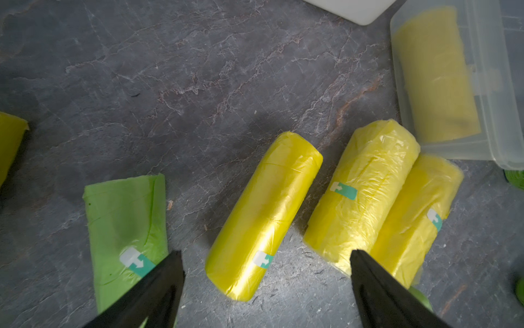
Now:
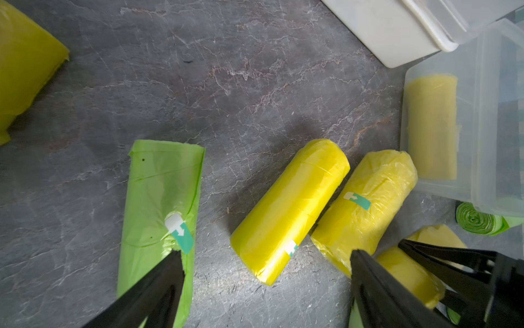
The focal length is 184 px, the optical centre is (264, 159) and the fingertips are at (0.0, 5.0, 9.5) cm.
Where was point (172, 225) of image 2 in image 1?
[128, 259]
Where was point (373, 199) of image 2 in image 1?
[360, 186]
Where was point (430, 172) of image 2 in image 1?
[444, 132]
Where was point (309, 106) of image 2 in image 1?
[273, 99]
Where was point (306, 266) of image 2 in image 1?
[306, 269]
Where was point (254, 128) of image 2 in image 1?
[215, 139]
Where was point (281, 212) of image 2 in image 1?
[247, 224]
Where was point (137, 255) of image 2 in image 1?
[102, 292]
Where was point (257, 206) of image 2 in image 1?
[227, 221]
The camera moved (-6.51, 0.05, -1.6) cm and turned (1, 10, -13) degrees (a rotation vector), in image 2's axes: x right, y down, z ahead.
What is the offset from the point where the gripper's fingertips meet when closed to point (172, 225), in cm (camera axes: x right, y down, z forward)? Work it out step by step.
Match in image 1: (128, 259)
Lens distortion: small
Corrected for the turn = (128, 259) rotated by (-1, -10, 13) degrees = (44, 238)
Disparity in x = 44 - 172 = -128 px
Pixels from centre = 44 - 264 = -220 px
Depth = (focal length * move right - pixels from centre * move ahead) / disparity = (184 * (-6.51) - (-220) * (-1.6)) / (-128) = (-1197.84 - 352) / (-128) = -1549.84 / (-128) = 12.1 cm
Right of the camera ~ -6.0 cm
Down from the camera ~ 4.0 cm
Offset = (right, down, depth) - fingertips = (-6.0, 4.0, 12.1) - (0.0, 5.0, 9.5) = (-6.0, -1.0, 2.6) cm
Would closing now pinch that exact spot? no
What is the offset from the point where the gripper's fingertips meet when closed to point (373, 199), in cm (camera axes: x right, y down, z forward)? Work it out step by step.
Match in image 1: (360, 186)
Lens distortion: small
Corrected for the turn = (360, 186) rotated by (-1, -10, 13) degrees = (315, 203)
Disparity in x = 315 - 373 = -58 px
Pixels from centre = 315 - 264 = 51 px
Depth = (focal length * move right - pixels from centre * move ahead) / disparity = (184 * (-6.51) - 51 * (-1.6)) / (-58) = (-1197.84 - (-81.6)) / (-58) = -1116.24 / (-58) = 19.2 cm
Right of the camera ~ 11.4 cm
Down from the camera ~ 4.0 cm
Offset = (right, down, depth) - fingertips = (11.4, 4.0, 19.2) - (0.0, 5.0, 9.5) = (11.4, -1.0, 9.7) cm
Would closing now pinch that exact spot? no
